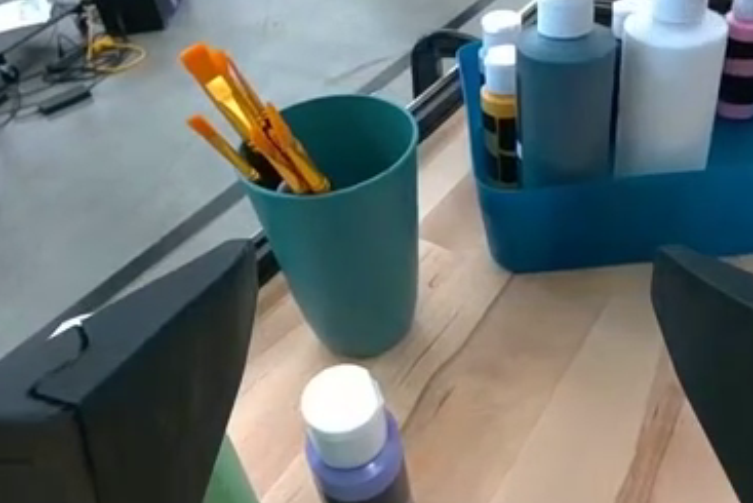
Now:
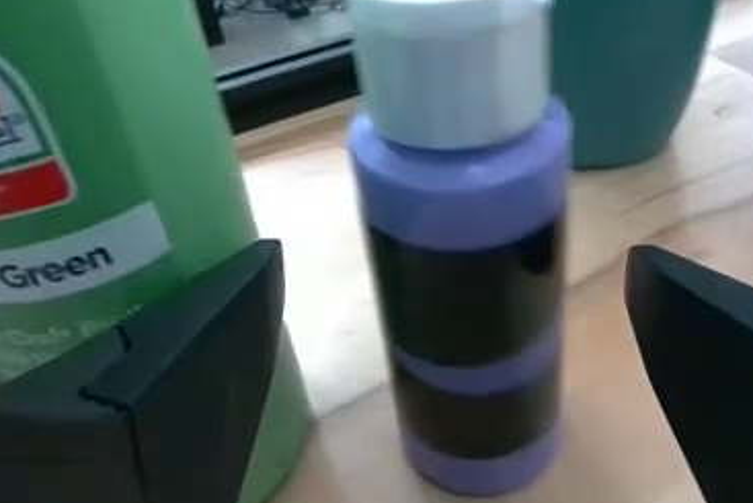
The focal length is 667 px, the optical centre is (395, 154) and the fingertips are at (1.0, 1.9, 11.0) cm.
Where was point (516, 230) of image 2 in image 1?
[384, 486]
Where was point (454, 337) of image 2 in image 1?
out of view
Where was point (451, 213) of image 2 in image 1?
[362, 491]
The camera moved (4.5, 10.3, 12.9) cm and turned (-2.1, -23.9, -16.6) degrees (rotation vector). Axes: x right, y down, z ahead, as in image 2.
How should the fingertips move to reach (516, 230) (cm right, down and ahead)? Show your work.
Match in image 1: (384, 486)
Lens distortion: small
Corrected for the turn = (384, 486) rotated by (2.1, 23.9, 16.6) degrees = (571, 496)
Disparity in y = 496 - 230 = 266 px
Pixels from centre = 496 - 154 = 342 px
Depth = (focal length * move down - pixels from centre * move ahead) / disparity = (667 * 10.3 - 342 * 12.9) / 266 = (6870.1 - 4411.8) / 266 = 2458.3 / 266 = 9.2 cm
Right of the camera = (x - centre x) * depth / focal length = (516 - 395) * 9.2 / 667 = 1.7 cm
Down from the camera = (y - centre y) * depth / focal length = (230 - 154) * 9.2 / 667 = 1.0 cm
From the fingertips = (right, down, depth) - fingertips = (1.7, 1.0, 9.2) - (1.0, 1.9, 11.0) = (0.7, -0.9, -1.8) cm
Is that point where the fingertips would close? maybe
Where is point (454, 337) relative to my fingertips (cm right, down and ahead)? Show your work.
Match in image 1: out of view, so can't triangulate
Estimated depth ~ 10.3 cm
Right of the camera = (x - centre x) * depth / focal length = (454 - 395) * 10.3 / 667 = 0.9 cm
Down from the camera = (y - centre y) * depth / focal length = (337 - 154) * 10.3 / 667 = 2.8 cm
From the fingertips = (right, down, depth) - fingertips = (0.9, 2.8, 10.3) - (1.0, 1.9, 11.0) = (-0.1, 0.9, -0.7) cm
Is that point where the fingertips would close? yes
